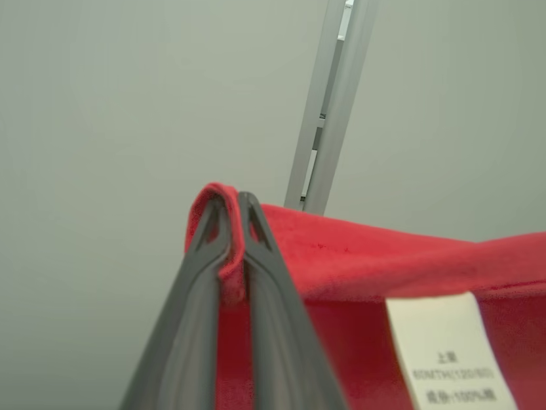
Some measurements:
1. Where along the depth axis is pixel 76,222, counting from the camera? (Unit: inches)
17.1
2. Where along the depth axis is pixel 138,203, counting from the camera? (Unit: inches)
17.6
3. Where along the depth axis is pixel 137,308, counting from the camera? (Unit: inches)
20.2
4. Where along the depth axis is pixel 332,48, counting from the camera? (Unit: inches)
17.4
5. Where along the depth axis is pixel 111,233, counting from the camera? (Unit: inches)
17.9
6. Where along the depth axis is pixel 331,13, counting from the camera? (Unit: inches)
16.7
